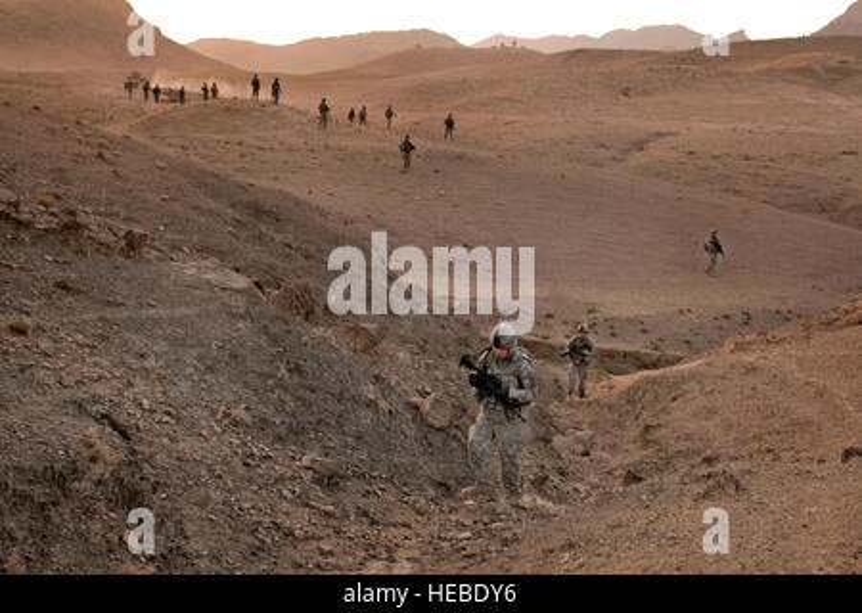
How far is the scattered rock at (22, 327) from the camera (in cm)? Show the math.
Edge pixels: (8, 325), (34, 329)
Physical size ~ 23.3 cm
Apparent size = sqrt((34 - 8)**2 + (329 - 325)**2) = 26 px
Focal length ~ 850 px
Distance = focal length * physical size / apparent size = 850 * 23.3 / 26 = 761.7 cm
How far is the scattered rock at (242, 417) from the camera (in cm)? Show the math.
Edge pixels: (229, 416), (252, 416)
Physical size ~ 21.3 cm
Apparent size = 252 - 229 = 23 px
Distance = focal length * physical size / apparent size = 850 * 21.3 / 23 = 787.2 cm
